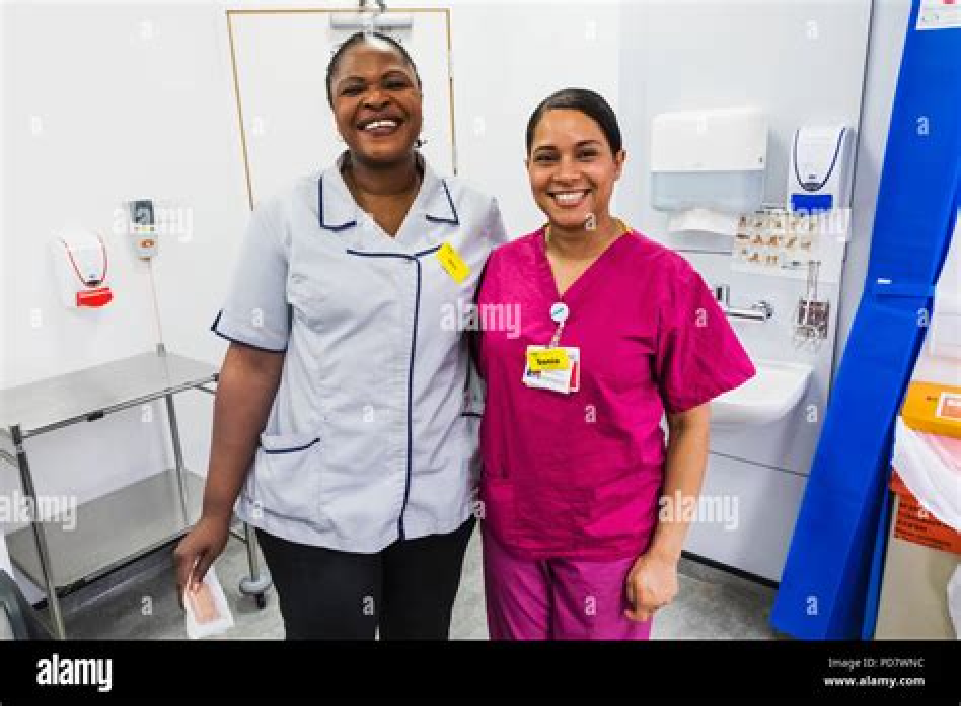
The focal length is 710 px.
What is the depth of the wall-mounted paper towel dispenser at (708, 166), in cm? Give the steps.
Opposite edges: (649, 158), (767, 158)
Real size ~ 31.1 cm
Size in pixels = 767 - 649 = 118 px
Distance from the camera = focal length * real size / size in pixels = 710 * 31.1 / 118 = 187.1 cm
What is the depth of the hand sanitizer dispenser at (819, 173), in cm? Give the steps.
Opposite edges: (819, 123), (819, 212)
Real size ~ 21.6 cm
Size in pixels = 212 - 123 = 89 px
Distance from the camera = focal length * real size / size in pixels = 710 * 21.6 / 89 = 172.3 cm
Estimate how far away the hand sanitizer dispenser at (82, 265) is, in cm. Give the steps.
Opposite edges: (82, 231), (82, 309)
Real size ~ 22.9 cm
Size in pixels = 309 - 231 = 78 px
Distance from the camera = focal length * real size / size in pixels = 710 * 22.9 / 78 = 208.4 cm
